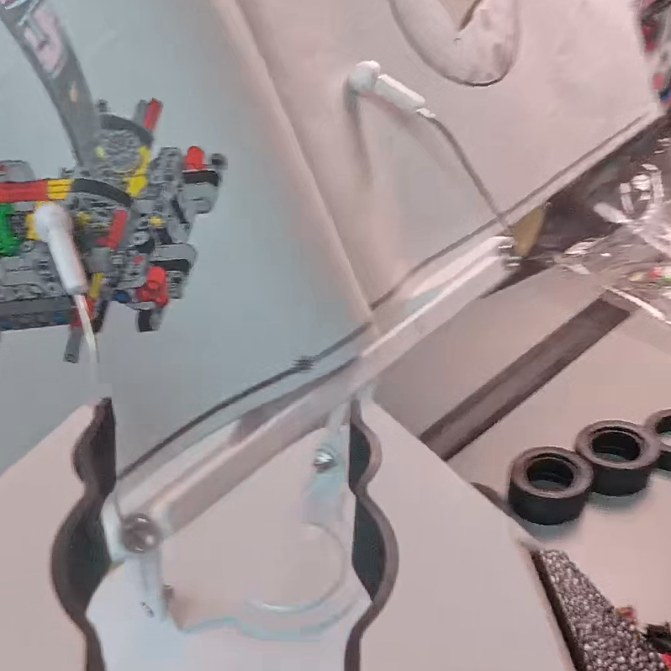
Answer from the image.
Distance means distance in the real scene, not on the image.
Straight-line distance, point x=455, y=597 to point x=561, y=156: 29.5 cm.
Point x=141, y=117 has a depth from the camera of 19.8 cm.
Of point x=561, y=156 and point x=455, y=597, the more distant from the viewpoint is point x=561, y=156.
